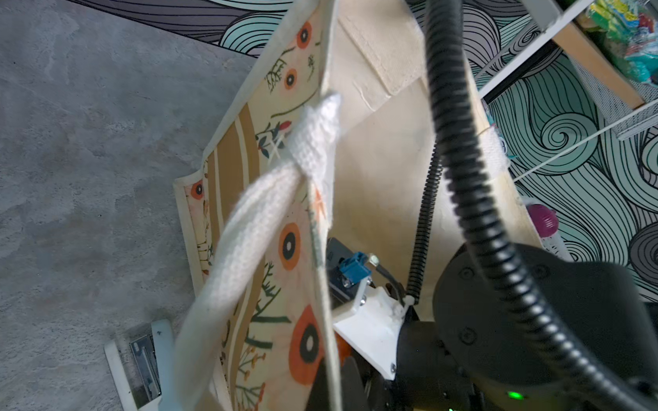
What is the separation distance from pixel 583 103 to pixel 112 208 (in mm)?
971

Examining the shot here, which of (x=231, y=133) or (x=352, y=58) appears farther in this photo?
(x=231, y=133)

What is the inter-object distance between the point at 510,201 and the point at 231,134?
0.786 ft

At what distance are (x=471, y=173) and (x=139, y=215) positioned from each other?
0.353 metres

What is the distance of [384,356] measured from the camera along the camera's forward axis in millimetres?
154

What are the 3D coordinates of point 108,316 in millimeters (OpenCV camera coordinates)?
(-218, 103, 259)

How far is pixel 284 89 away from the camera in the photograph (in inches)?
6.34

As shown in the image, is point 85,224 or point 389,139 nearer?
point 389,139

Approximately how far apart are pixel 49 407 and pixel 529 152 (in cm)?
100.7

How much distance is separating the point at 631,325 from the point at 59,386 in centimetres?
38.3

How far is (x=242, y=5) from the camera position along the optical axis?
0.471m

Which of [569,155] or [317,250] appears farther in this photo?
[569,155]

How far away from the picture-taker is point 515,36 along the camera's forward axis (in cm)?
66.8

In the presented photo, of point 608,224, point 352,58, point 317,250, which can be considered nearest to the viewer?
point 317,250

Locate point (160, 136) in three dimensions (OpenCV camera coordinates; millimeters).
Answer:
(-229, -87, 364)

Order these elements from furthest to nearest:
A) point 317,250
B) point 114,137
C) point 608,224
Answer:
point 608,224, point 114,137, point 317,250

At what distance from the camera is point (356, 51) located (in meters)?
0.164

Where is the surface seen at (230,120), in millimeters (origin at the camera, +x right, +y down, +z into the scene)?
(-86, -69, 235)

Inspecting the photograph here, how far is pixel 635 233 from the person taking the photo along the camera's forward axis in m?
0.572

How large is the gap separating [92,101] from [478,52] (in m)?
0.810

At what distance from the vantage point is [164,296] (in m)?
0.287

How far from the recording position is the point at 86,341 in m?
0.244

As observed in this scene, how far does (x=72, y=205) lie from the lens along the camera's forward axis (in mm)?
284
